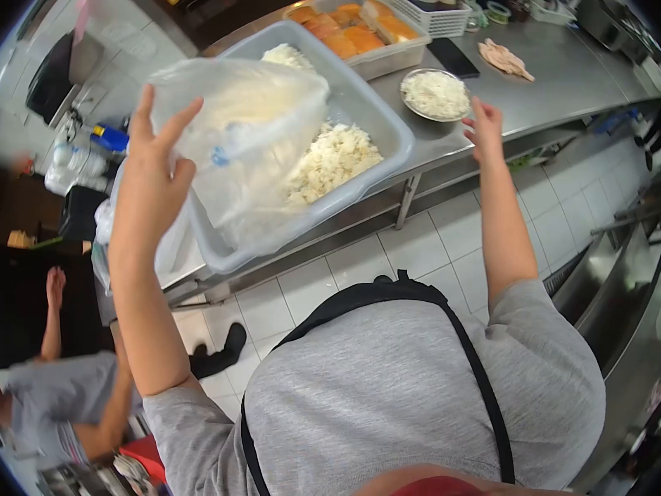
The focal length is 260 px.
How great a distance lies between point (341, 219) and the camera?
0.83 metres

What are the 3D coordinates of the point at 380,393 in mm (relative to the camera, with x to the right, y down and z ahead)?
(36, 106, 161)

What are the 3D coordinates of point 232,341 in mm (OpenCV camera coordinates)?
(-606, 574, 1416)

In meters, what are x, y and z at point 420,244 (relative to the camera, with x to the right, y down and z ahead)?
(0.463, -0.017, 1.248)

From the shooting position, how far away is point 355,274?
4.226 ft

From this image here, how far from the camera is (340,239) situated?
1.31 m

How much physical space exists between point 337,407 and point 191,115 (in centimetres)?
26.8

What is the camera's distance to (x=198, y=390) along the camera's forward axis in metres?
0.24

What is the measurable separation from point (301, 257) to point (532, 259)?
1.19m

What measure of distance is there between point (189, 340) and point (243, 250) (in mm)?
1520

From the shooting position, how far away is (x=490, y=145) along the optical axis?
298 millimetres

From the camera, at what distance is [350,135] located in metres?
0.45

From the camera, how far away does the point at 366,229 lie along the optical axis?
48.90 inches

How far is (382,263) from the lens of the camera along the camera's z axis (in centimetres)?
127.9

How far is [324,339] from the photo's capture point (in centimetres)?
21.9

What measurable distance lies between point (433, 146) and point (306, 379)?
457 millimetres

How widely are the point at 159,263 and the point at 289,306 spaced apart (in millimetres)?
907
